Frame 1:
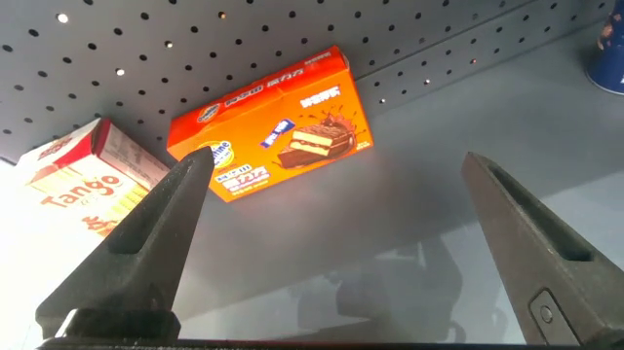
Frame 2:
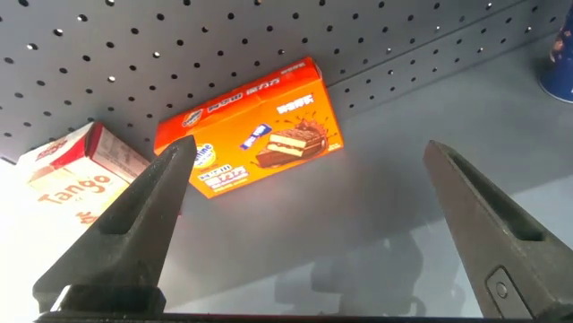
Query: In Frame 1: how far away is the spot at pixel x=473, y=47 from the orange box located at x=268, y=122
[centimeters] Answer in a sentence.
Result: I'd say 21.4 centimeters.
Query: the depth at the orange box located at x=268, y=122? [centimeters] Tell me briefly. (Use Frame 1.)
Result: Close to 28.5 centimeters.
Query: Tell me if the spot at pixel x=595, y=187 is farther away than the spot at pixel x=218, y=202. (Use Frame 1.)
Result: no
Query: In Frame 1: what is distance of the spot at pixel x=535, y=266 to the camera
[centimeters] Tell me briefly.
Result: Roughly 8.1 centimeters.
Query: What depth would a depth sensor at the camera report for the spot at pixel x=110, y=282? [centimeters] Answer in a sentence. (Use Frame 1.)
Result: That's 6.9 centimeters.
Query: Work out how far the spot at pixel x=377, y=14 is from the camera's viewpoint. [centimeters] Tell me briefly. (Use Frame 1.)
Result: Depth: 27.3 centimeters.
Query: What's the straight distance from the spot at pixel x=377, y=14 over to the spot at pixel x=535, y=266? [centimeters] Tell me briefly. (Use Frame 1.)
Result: About 25.1 centimeters.
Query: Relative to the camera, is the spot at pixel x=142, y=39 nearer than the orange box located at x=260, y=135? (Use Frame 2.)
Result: yes
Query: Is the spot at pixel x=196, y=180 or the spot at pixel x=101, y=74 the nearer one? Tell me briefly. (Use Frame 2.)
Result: Closer: the spot at pixel x=101, y=74
